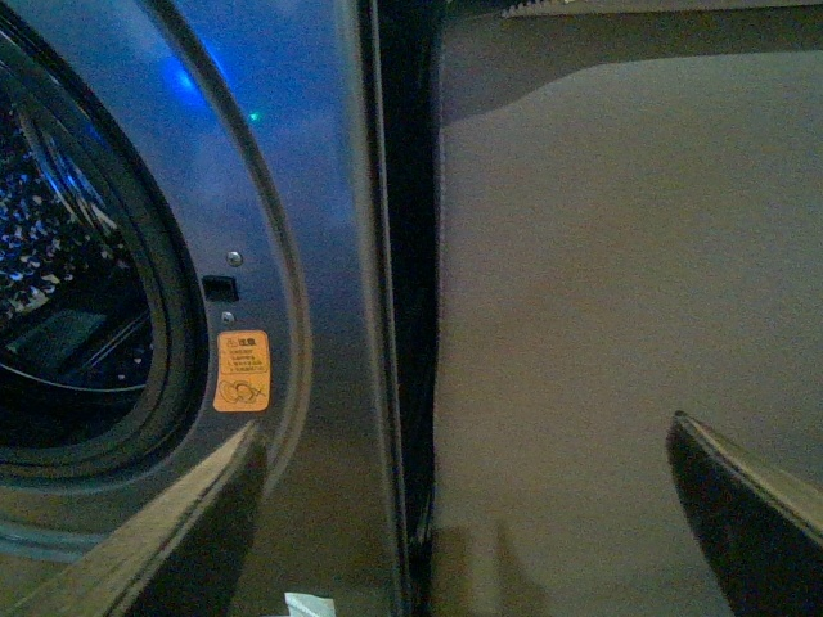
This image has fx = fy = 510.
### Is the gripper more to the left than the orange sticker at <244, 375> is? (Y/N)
N.

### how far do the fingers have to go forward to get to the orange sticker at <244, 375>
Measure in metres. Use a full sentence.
To be level with the orange sticker at <244, 375>, the gripper must still advance 0.154 m.

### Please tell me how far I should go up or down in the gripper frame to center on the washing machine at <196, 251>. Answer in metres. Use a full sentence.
The up/down offset of the washing machine at <196, 251> from the tool axis, in the gripper's own frame, is 0.028 m down.

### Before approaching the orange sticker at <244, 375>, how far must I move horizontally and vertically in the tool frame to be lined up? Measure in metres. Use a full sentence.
Aligning the claw with the orange sticker at <244, 375> in the tool frame takes 0.102 m to the left and 0.103 m down.

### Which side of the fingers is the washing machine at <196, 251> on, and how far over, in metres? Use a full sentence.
The left/right gap between the gripper fingers and the washing machine at <196, 251> measures 0.114 m to the left.

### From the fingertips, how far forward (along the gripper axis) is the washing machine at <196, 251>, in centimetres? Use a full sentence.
The washing machine at <196, 251> lies ahead of the gripper tips, along the gripper axis, by 15.4 cm.

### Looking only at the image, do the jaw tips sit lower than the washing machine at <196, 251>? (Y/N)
Y.

